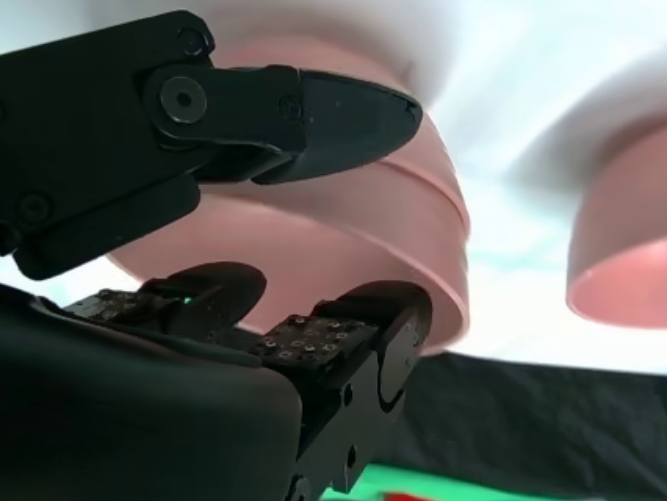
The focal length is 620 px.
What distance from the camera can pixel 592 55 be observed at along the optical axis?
8.08 inches

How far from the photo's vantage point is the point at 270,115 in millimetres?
100

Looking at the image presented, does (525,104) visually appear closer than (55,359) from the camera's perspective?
No

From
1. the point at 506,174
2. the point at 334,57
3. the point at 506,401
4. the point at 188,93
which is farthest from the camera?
the point at 506,401

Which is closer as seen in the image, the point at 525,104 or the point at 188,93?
the point at 188,93

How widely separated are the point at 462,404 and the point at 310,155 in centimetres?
72.5

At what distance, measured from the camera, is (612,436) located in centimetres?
79.7

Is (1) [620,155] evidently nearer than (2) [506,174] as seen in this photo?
Yes

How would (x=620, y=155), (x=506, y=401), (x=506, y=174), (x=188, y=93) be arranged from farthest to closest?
1. (x=506, y=401)
2. (x=506, y=174)
3. (x=620, y=155)
4. (x=188, y=93)

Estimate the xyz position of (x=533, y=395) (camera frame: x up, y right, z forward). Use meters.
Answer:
(-0.184, 0.254, 0.801)

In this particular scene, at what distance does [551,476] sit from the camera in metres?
0.773

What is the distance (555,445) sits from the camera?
30.89 inches

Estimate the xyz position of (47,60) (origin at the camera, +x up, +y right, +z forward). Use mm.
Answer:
(25, -37, 78)

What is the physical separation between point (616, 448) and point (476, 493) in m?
0.186

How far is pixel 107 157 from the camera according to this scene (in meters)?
0.084

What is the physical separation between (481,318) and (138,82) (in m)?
0.426

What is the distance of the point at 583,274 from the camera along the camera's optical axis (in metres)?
0.222

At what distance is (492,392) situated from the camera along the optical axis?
2.608 feet

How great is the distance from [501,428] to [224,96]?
764 millimetres

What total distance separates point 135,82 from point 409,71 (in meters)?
0.146

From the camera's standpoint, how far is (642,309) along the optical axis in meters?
0.264

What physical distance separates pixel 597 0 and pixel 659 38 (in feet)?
0.096

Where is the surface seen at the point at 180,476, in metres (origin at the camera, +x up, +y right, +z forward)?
(-0.026, -0.018, 0.072)
